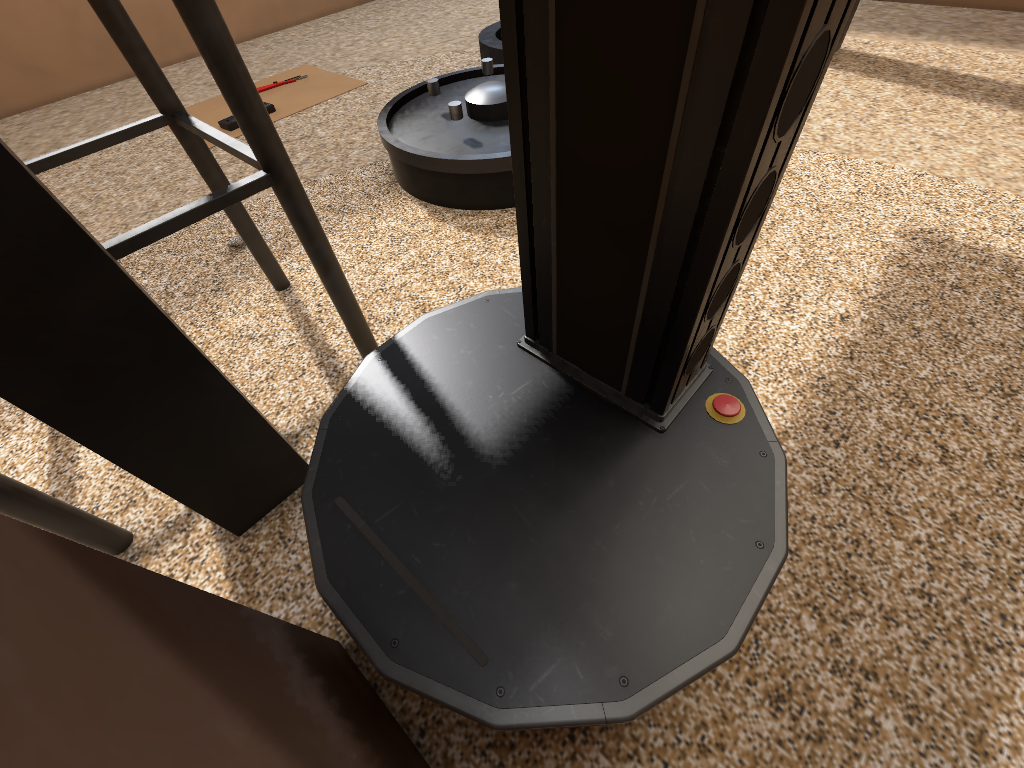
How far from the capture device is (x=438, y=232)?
1299 mm

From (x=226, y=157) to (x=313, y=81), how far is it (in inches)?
31.88

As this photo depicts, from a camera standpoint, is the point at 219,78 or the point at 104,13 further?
the point at 104,13

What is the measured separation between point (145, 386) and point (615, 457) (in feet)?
1.892

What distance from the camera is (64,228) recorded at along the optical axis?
409 millimetres

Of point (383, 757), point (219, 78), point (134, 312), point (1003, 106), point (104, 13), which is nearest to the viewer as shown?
point (383, 757)

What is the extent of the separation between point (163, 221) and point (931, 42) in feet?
9.623

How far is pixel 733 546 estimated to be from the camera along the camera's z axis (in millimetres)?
451

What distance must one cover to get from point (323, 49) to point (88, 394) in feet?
9.751

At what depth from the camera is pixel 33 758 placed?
16.6 centimetres

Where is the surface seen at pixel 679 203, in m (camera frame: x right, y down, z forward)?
(0.132, -0.142, 0.342)

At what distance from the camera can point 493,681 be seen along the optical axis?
1.302 ft

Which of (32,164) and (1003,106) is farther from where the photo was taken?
(1003,106)

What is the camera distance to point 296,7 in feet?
9.700

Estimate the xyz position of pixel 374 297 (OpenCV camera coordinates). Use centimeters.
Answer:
(-35.9, -22.6, 113.7)

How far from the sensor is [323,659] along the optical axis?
52.9 centimetres

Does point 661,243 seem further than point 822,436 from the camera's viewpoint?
No

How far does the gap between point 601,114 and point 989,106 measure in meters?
2.097

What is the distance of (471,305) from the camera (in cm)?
71.2

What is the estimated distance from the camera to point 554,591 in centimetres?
43.9

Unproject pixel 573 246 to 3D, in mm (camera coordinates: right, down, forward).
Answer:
(64, -143, 451)

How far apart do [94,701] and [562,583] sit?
34.7cm

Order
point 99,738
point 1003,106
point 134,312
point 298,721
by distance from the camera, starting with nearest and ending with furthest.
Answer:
point 99,738, point 298,721, point 134,312, point 1003,106
